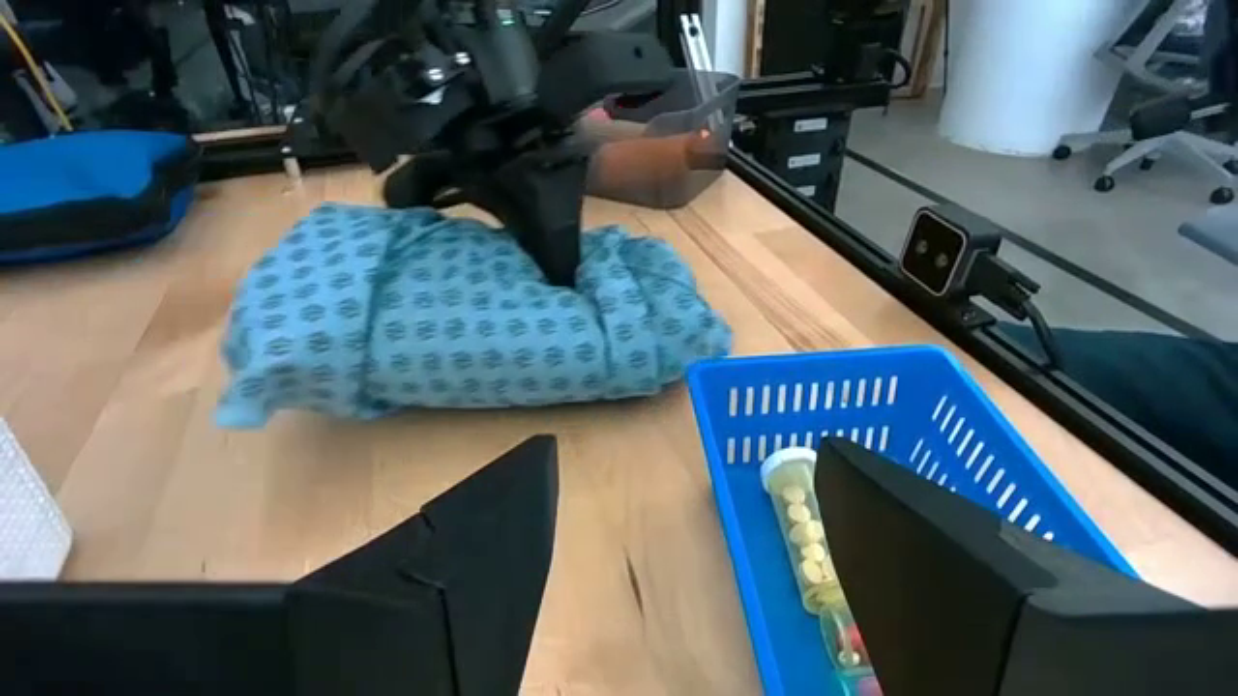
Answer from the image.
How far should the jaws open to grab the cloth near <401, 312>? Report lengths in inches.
3.8 inches

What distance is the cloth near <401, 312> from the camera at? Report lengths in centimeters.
28.9 centimeters

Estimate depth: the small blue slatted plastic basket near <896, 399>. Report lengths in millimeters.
293 millimeters

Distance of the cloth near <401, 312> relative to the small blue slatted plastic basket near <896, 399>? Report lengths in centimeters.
23.5 centimeters

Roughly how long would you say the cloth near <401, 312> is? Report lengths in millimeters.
221 millimeters

